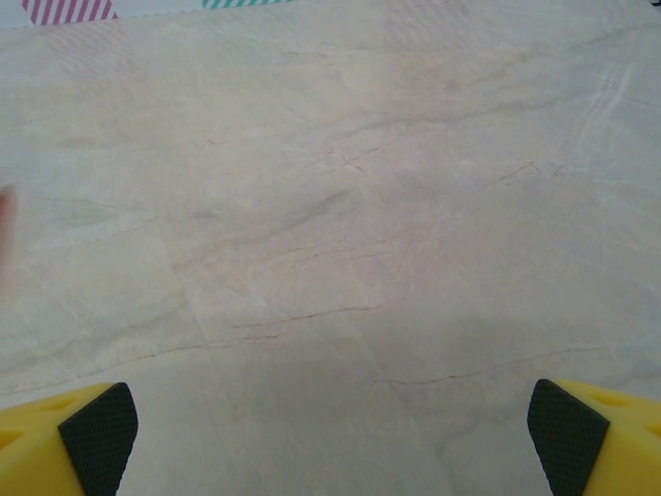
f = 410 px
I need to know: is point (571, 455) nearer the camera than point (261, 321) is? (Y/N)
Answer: Y
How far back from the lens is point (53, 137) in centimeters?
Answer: 26.9 cm
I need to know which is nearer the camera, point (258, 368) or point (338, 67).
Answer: point (258, 368)
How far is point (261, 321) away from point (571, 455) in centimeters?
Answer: 12.1 cm
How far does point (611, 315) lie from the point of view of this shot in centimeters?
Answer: 16.1 cm
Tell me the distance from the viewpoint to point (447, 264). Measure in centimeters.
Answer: 18.2 cm
